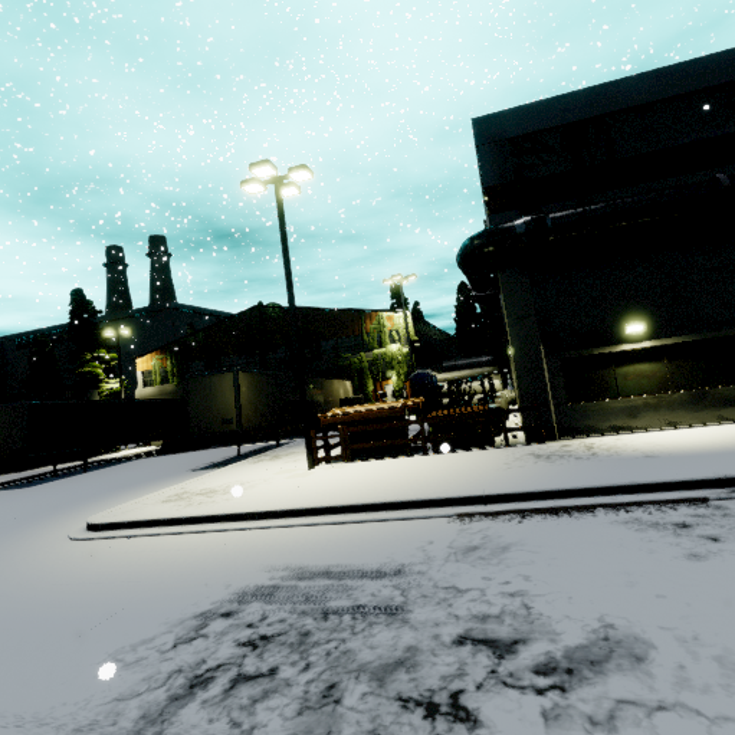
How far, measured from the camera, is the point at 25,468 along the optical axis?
3027 centimetres

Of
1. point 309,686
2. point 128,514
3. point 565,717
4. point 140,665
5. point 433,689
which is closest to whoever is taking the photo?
point 565,717

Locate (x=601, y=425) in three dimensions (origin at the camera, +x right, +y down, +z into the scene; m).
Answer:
(7.36, 1.77, 14.24)

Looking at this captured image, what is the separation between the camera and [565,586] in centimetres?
558

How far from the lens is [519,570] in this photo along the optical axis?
619 centimetres

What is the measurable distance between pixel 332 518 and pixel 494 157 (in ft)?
40.8

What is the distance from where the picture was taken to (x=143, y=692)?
4900mm

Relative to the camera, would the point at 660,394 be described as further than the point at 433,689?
Yes

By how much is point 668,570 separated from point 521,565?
1729 mm

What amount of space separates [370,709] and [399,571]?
276cm

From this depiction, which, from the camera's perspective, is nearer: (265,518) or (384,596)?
(384,596)

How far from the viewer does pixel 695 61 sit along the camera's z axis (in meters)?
13.0

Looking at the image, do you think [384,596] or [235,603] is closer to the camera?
[384,596]

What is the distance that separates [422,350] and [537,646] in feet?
110

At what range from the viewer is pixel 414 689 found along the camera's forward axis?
4226 millimetres

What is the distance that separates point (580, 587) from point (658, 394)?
10582mm

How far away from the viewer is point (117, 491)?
60.3 ft

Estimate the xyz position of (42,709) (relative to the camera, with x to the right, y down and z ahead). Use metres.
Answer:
(-3.16, 3.32, 4.89)

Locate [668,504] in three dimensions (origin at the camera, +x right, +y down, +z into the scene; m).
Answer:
(5.11, 2.30, 7.77)

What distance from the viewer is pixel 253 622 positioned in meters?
5.99

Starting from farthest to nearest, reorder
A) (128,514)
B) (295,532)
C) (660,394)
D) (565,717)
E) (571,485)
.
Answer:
1. (660,394)
2. (128,514)
3. (295,532)
4. (571,485)
5. (565,717)

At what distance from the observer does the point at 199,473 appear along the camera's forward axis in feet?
65.0

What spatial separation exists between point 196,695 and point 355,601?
2.02m
